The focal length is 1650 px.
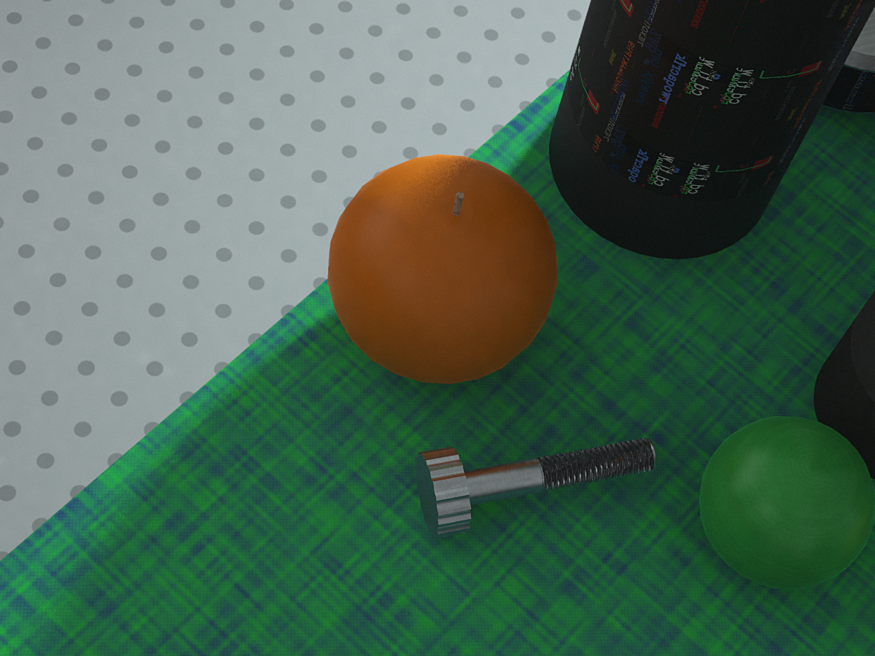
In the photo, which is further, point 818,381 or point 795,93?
point 818,381

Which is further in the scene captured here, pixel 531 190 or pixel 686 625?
pixel 531 190

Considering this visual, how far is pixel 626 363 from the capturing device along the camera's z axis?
0.594 metres

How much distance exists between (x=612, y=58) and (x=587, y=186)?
67 millimetres

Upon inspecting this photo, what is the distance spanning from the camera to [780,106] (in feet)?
1.763

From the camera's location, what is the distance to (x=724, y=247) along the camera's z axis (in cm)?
62.1

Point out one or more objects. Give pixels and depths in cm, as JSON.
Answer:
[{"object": "bolt", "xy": [515, 479], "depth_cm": 54.5}]

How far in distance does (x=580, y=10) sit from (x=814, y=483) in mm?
1442

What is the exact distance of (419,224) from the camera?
1.732 feet

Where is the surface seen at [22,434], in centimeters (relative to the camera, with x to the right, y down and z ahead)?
(-39.4, 10.1, 156.6)

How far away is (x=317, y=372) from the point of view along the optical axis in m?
0.577

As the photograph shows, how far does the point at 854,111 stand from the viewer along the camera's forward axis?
2.146 feet

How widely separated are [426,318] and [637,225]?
11.3cm

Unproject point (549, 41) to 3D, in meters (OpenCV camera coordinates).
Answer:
(0.127, -0.325, 1.869)

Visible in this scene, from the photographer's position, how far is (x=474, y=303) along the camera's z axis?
526 mm

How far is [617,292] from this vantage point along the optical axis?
60.8 centimetres

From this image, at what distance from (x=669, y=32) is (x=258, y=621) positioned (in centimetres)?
22.8
